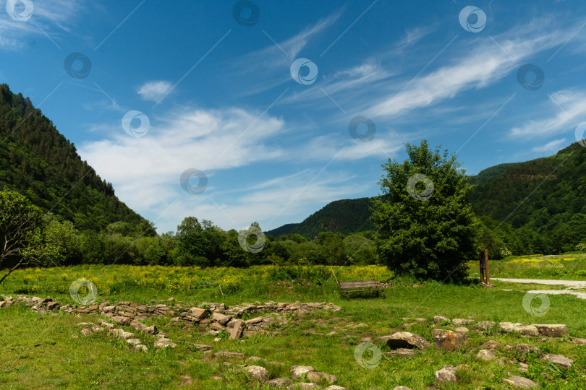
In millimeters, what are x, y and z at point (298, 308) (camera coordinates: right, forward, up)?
(283, 16047, -5898)

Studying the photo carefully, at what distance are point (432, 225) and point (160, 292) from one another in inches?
791

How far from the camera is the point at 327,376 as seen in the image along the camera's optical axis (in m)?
7.03

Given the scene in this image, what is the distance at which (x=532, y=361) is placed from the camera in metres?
6.89

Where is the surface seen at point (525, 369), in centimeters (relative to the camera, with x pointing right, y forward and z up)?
(502, 665, -377)

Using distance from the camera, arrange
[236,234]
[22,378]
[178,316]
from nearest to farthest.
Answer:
[22,378] → [178,316] → [236,234]

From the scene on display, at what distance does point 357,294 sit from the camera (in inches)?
798

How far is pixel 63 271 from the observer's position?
3831 centimetres

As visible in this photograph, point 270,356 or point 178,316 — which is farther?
point 178,316

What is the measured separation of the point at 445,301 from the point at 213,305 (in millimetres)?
12875

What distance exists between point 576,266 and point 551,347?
3391 centimetres

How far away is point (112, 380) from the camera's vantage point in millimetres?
6918

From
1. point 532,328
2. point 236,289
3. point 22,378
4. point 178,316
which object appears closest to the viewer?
point 22,378

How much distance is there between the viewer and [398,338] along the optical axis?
28.3ft

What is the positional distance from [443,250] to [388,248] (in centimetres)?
386

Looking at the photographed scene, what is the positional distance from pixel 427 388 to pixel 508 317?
279 inches

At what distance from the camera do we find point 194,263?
51.7 m

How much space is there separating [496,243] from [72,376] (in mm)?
92715

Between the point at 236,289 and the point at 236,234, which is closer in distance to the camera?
the point at 236,289

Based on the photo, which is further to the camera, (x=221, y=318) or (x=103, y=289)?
(x=103, y=289)

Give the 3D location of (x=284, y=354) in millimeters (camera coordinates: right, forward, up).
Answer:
(-249, 9203, -4766)

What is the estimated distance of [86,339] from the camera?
10.0m

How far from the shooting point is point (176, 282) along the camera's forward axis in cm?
2298
